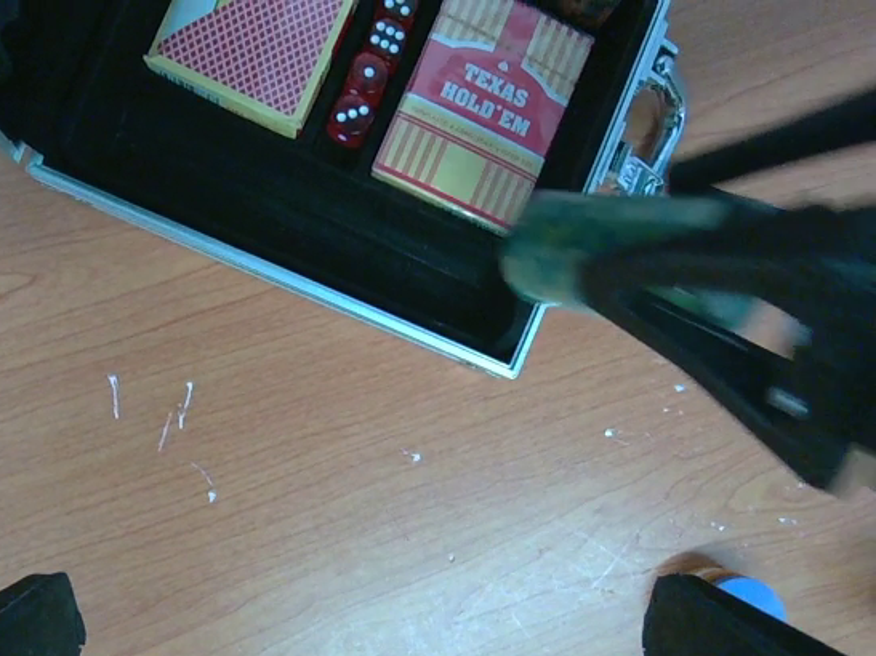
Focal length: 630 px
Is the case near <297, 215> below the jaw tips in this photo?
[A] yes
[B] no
B
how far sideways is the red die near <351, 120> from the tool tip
5 mm left
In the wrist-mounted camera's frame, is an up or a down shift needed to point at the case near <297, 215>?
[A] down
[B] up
B
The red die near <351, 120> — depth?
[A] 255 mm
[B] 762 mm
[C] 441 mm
A
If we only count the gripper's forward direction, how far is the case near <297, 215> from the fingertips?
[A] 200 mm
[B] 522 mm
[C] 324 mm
A
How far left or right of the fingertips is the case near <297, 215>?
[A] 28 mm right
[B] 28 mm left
B
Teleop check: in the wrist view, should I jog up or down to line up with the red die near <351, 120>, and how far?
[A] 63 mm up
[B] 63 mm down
A
